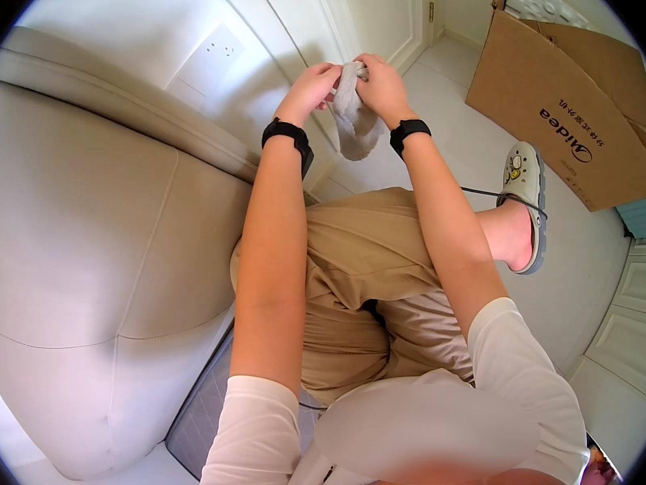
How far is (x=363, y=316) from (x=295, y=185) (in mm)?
245

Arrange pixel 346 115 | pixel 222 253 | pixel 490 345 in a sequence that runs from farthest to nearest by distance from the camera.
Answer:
1. pixel 346 115
2. pixel 222 253
3. pixel 490 345

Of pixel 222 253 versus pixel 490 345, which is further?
pixel 222 253

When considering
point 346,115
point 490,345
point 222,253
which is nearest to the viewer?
point 490,345

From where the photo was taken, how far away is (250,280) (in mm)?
251

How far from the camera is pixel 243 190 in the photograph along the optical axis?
33.0 centimetres

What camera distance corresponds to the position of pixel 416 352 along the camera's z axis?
392 mm

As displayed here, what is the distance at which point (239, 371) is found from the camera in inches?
8.54

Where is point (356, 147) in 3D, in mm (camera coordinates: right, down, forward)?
(71, -200, 493)

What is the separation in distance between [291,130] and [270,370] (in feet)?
0.931

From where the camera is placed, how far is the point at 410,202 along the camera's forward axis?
0.383 meters

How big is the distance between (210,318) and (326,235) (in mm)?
257

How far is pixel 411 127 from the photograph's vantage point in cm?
31.6

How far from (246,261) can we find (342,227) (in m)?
0.131

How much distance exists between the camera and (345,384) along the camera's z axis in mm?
393

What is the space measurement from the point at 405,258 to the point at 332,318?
0.137m

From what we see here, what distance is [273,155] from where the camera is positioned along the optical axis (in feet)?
0.940

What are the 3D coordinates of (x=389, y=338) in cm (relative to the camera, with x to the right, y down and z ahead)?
(13.3, 18.8, 45.4)

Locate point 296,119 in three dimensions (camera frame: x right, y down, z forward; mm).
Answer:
(-35, -165, 303)

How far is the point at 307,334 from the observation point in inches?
13.79

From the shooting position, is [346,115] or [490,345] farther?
[346,115]

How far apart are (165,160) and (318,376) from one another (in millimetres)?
399
